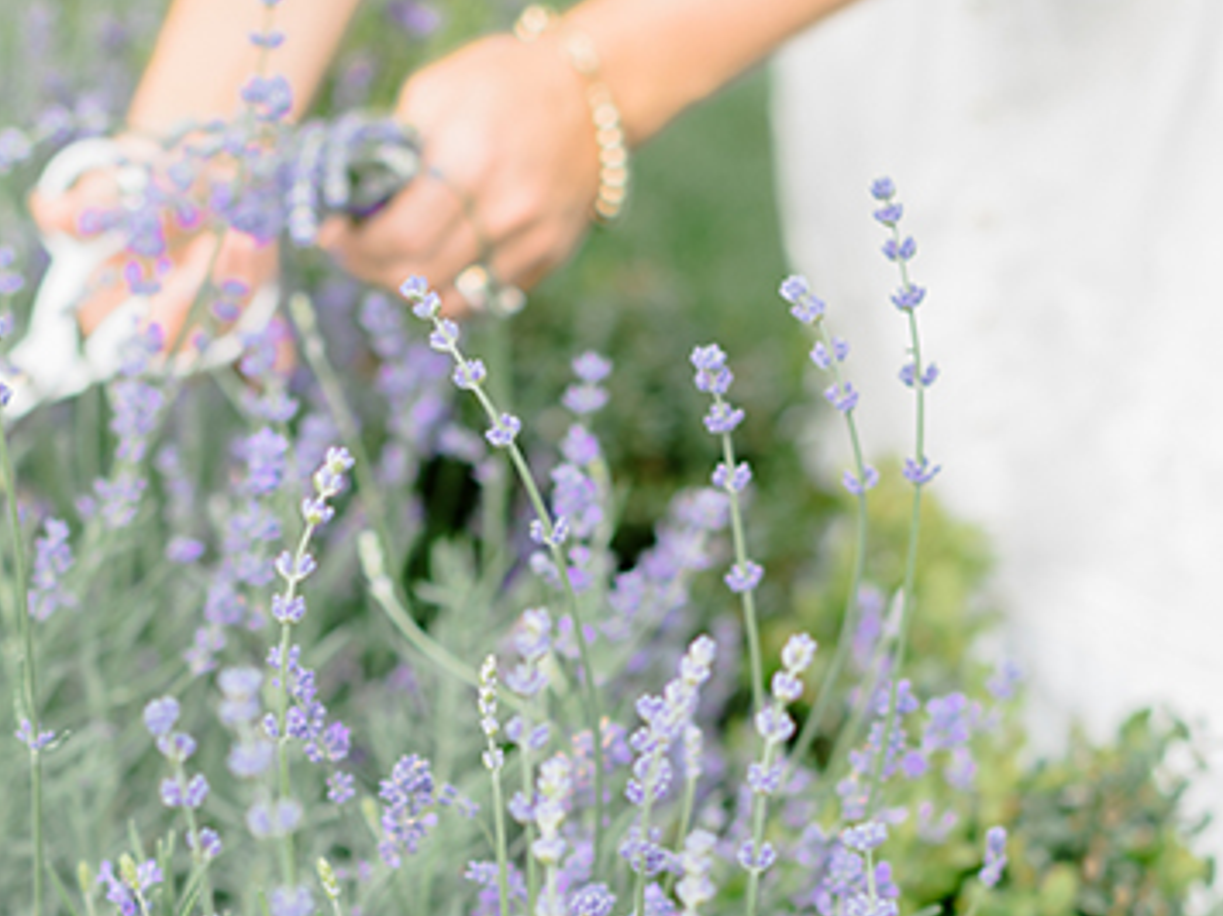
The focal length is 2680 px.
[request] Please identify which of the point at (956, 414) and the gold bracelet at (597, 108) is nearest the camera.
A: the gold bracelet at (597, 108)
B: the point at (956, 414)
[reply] A
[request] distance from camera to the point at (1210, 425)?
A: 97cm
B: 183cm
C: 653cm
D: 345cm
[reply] A
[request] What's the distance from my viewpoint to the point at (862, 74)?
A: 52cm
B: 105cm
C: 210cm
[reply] B
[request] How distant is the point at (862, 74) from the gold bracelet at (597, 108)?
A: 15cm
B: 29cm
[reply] B
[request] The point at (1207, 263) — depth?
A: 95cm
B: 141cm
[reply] A
